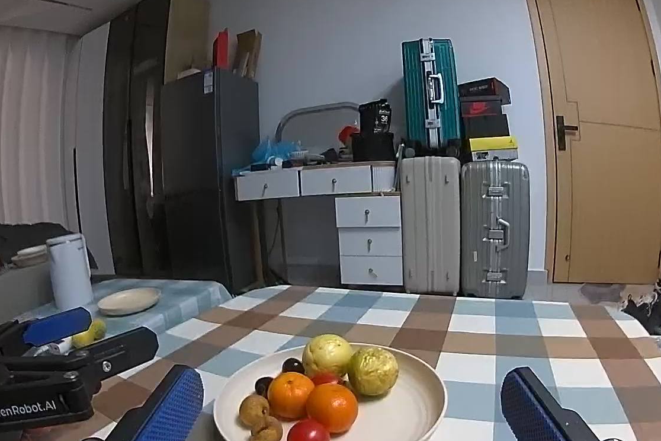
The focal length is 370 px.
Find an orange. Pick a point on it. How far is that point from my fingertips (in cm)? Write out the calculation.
Where the fingertips would meet: pixel (355, 370), depth: about 12.9 cm
Orange: pixel (333, 404), depth: about 26.9 cm
Forward = object depth - fingertip depth = 26.9 - 12.9 = 14.0 cm
Right of the fingertips: about -1.6 cm
Down from the fingertips: about 6.8 cm
Distance = sqrt(forward^2 + right^2 + down^2) = sqrt(14.0^2 + (-1.6)^2 + 6.8^2) = 15.6 cm
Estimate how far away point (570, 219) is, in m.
2.08
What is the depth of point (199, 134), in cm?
206.8
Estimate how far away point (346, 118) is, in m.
2.26
